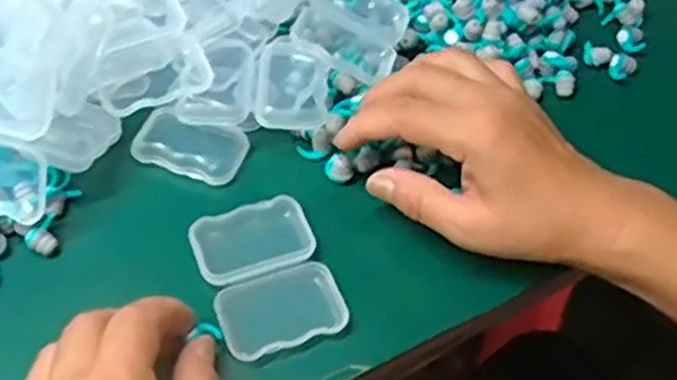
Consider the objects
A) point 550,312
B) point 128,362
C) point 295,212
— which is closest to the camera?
point 128,362

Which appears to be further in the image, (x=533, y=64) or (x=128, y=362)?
(x=533, y=64)

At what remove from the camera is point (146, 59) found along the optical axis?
42.2 centimetres

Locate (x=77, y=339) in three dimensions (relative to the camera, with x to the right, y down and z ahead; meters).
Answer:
(-0.102, 0.059, 0.316)

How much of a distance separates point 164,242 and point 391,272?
11.8 centimetres

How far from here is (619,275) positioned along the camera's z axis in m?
0.36

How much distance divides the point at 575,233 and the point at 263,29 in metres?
0.21

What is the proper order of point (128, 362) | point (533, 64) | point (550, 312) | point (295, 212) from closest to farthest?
point (128, 362) → point (295, 212) → point (533, 64) → point (550, 312)

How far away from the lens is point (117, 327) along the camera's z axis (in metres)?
0.31

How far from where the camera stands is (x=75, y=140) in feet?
1.24

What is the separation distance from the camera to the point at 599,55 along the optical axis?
479mm

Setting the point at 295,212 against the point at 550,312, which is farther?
the point at 550,312

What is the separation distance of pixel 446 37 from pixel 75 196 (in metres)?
0.23

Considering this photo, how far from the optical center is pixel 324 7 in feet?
1.47

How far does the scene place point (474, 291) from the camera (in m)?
0.38

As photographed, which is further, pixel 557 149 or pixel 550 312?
pixel 550 312

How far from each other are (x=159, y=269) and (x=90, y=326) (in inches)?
3.61

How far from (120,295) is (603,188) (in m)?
0.23

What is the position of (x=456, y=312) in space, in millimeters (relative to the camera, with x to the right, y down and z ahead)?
(55, 57, 378)

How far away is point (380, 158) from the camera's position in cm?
42.4

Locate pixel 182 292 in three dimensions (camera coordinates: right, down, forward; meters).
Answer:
(-0.079, 0.052, 0.410)

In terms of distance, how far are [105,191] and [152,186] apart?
0.02m

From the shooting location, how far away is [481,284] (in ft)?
1.26
